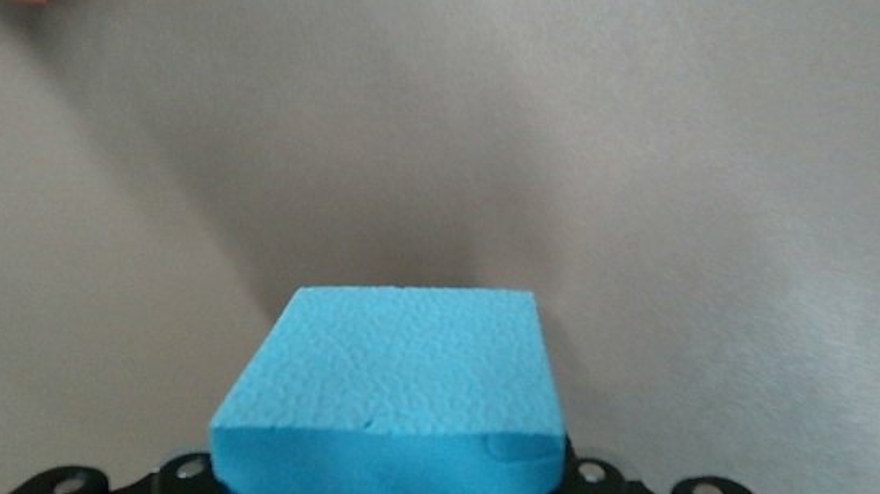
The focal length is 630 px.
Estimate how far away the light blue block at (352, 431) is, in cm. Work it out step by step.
Real size ≈ 5.9 cm
Edges: (212, 431), (564, 431)
Size in the image = 564 − 212 = 352 px
Depth = focal length × real size / size in the image = 630 × 5.9 / 352 = 10.6 cm
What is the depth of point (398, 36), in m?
0.185
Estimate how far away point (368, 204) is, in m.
0.197
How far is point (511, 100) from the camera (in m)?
0.183
